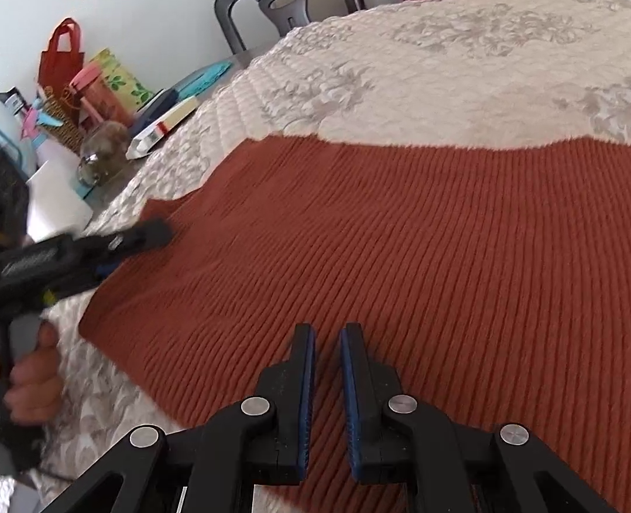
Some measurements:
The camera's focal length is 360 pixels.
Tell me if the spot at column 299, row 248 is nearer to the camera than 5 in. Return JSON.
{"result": false}
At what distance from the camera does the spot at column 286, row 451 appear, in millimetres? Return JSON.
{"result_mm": 68}
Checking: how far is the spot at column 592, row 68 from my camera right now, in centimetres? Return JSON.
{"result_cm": 19.5}
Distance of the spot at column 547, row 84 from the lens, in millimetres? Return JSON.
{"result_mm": 205}
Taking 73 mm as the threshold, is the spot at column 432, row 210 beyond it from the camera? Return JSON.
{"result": true}
